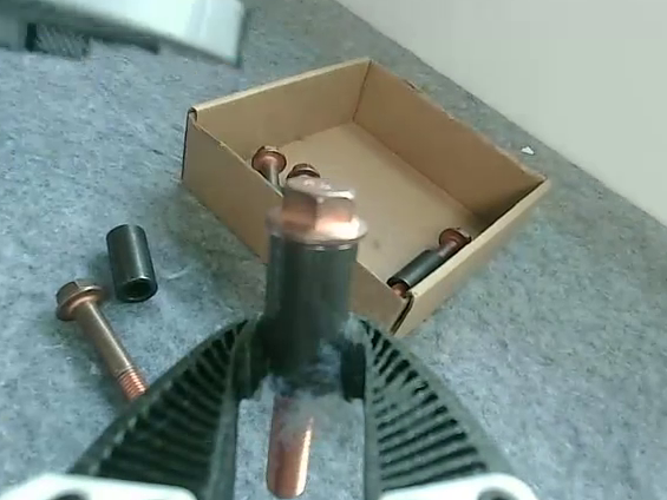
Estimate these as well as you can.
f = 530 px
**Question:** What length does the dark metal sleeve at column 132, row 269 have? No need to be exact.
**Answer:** I'd say 4 centimetres.

